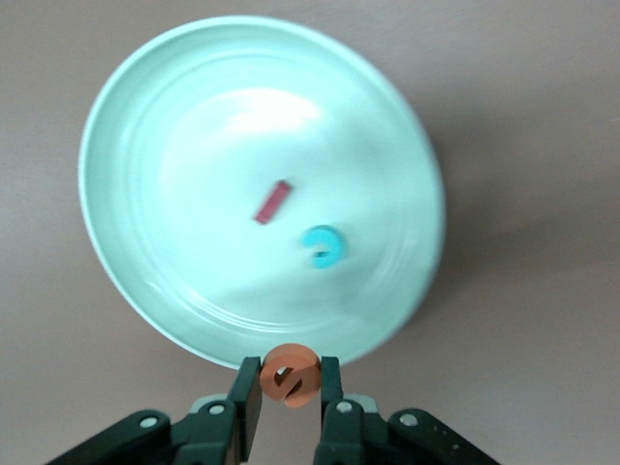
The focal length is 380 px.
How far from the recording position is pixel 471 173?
0.198 m

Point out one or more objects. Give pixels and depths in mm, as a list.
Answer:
- green plate (145, 271): 232 mm

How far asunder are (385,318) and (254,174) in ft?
0.360

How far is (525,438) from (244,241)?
9.06 inches

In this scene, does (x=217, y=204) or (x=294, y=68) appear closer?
(x=294, y=68)

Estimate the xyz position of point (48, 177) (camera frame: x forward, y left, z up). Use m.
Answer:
(0.238, 0.169, 0.038)

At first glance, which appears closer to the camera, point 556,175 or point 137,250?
point 556,175

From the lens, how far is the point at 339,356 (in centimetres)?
22.5

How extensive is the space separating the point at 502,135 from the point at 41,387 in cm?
38.6

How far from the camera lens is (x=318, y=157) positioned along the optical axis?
19.9 cm

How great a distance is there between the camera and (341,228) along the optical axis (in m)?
0.212

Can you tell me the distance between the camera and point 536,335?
0.225 meters

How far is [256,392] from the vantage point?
14.9 cm

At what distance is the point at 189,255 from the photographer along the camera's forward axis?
23.2cm

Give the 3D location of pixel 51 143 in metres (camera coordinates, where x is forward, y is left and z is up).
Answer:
(0.230, 0.161, 0.057)

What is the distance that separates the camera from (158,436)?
0.348ft

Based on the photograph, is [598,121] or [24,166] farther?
[24,166]

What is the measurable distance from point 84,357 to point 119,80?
0.217 metres
